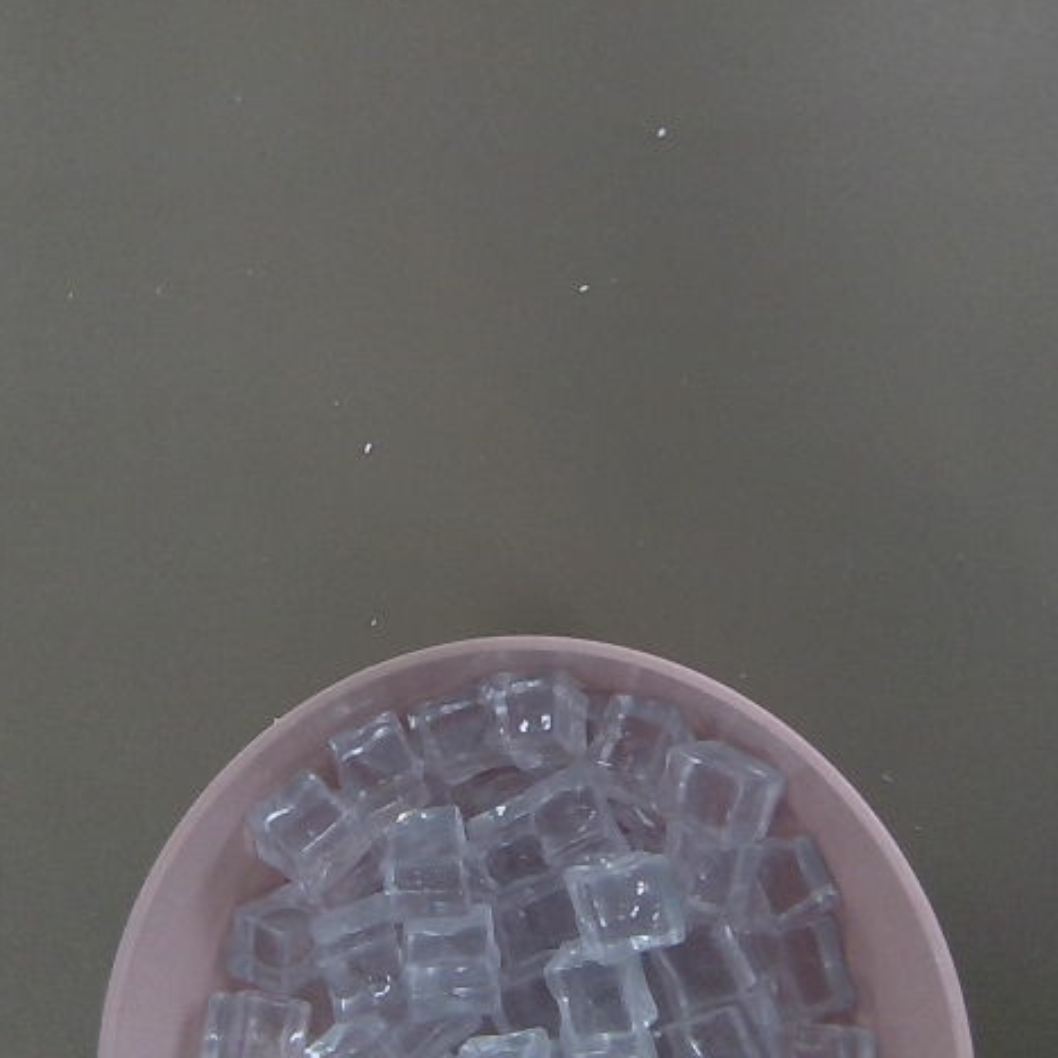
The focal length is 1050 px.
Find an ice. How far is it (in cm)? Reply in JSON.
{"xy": [628, 898], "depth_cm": 27.1}
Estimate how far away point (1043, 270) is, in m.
0.359
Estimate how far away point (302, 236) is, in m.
0.377
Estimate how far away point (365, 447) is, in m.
0.363
